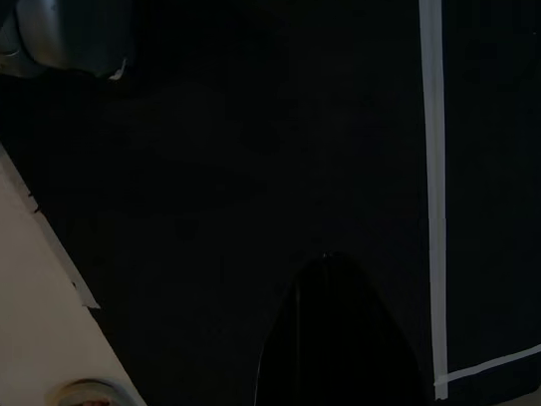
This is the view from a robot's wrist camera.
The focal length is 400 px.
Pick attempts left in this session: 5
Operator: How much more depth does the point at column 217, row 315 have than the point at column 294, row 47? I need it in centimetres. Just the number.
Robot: 12.7
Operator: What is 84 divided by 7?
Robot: 84 divided by 7 is 12.
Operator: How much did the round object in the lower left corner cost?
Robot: I can't tell its price from a photo.
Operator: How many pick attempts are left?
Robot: 5 attempts
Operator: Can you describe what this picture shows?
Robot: A dimly lit black surface with pale strips along it, a light area with a round object at the lower left, a bluish-grey object at the upper left, and a dark pointed shape at the bottom.
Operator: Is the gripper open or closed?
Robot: Can't tell from this view
